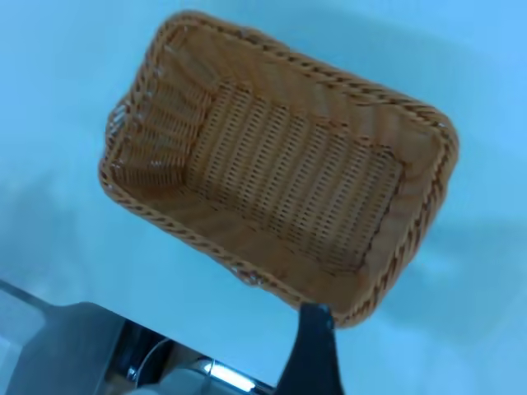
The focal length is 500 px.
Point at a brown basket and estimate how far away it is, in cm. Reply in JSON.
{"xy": [287, 164], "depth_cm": 56.7}
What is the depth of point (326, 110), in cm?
52.1
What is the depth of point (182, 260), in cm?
61.0
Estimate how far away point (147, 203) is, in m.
0.498
